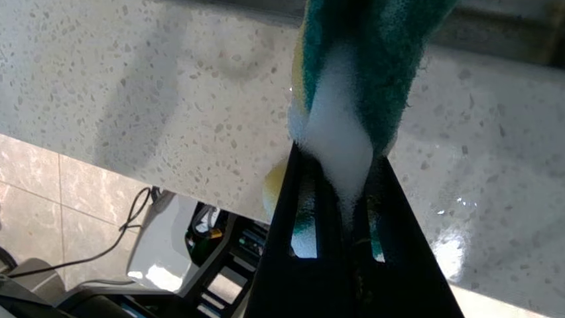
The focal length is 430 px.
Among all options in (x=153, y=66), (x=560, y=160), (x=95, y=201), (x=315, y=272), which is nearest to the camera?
(x=315, y=272)

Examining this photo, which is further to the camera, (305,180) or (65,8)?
(65,8)

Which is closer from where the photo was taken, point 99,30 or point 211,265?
point 99,30

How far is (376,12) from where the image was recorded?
0.307ft

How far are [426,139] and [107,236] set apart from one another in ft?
4.975

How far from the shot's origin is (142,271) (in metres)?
1.170

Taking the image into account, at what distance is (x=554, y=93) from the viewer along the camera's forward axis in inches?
6.27

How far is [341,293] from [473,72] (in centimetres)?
12.7

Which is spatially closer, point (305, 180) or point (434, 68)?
point (305, 180)

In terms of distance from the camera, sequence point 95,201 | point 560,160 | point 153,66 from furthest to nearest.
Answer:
point 95,201
point 153,66
point 560,160

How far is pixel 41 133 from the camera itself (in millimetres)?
262

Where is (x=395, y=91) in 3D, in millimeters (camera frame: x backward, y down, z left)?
(-99, -16, -26)

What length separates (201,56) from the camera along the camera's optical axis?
207 millimetres

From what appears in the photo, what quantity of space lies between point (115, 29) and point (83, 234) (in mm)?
1511

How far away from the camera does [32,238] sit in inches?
65.10

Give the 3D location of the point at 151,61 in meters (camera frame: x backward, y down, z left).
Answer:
(-0.217, -0.050, 0.067)

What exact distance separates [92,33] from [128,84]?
0.032 metres

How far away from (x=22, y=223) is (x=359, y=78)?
73.50 inches

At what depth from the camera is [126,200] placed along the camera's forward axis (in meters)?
1.430

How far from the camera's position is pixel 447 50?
0.171 meters

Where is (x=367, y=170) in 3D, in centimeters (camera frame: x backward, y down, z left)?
(-10.3, 0.3, -2.0)

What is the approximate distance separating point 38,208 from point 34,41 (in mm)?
1571

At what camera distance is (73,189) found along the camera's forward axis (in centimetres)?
149.7
